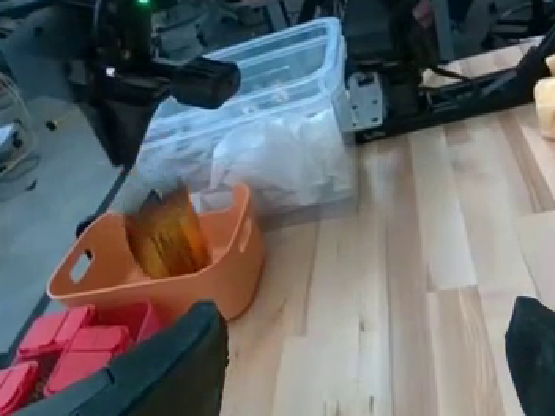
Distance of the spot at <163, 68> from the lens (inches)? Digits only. 14.8
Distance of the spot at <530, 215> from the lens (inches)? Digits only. 18.6
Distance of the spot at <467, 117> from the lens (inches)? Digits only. 25.8
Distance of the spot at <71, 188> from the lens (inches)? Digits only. 130.4
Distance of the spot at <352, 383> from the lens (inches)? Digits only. 15.6
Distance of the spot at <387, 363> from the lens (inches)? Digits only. 15.7
